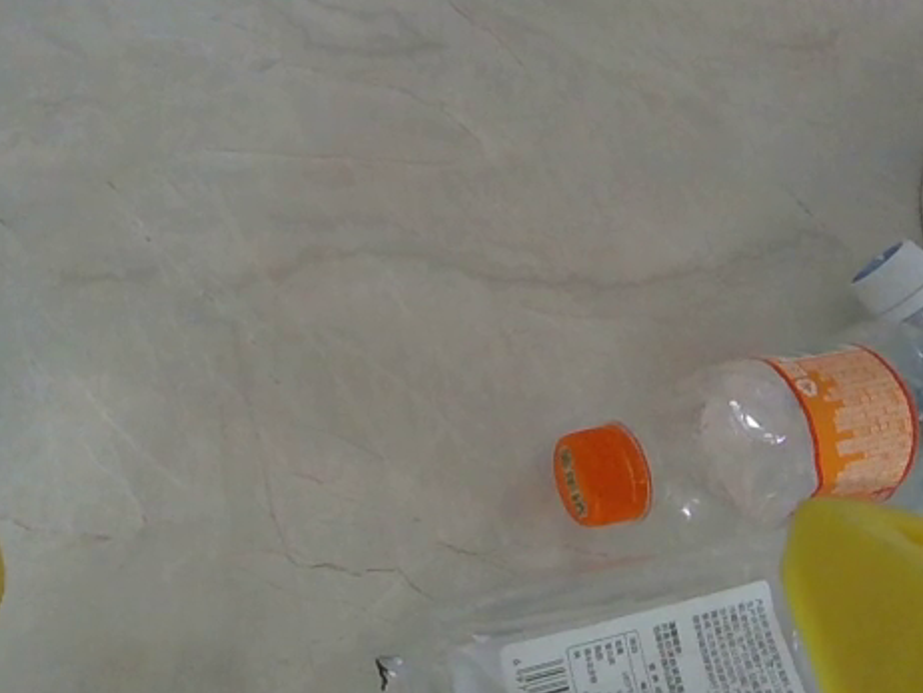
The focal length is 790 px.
(1) When pixel columns are numbered from the left, which object has the smaller column index, the orange cap located at (x=602, y=466) or the bottle located at (x=872, y=416)?
Solution: The orange cap.
(2) If the aim is to nudge the bottle located at (x=872, y=416) so it ends up further from the orange cap located at (x=602, y=466), should the gripper contact the bottle located at (x=872, y=416) on its right or left side from the camera's perspective?
Solution: Left.
